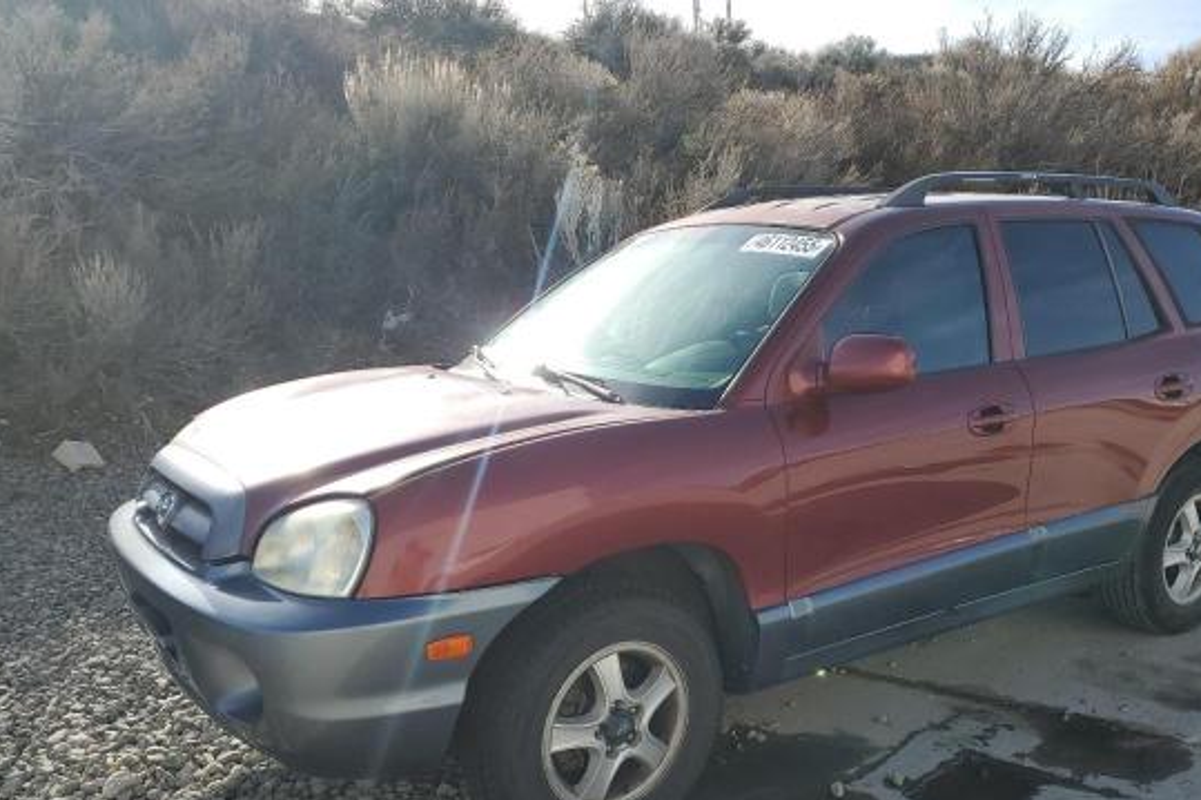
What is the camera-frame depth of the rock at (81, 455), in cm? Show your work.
Opposite edges: (53, 458), (99, 451)
Real size parallel to the image plane ≈ 26.9 cm
Size in pixels = sqrt((99 - 53)^2 + (458 - 451)^2) = 47 px
Focal length ≈ 1210 px
Distance from the camera = focal length * real size / size in pixels = 1210 * 26.9 / 47 = 692.5 cm
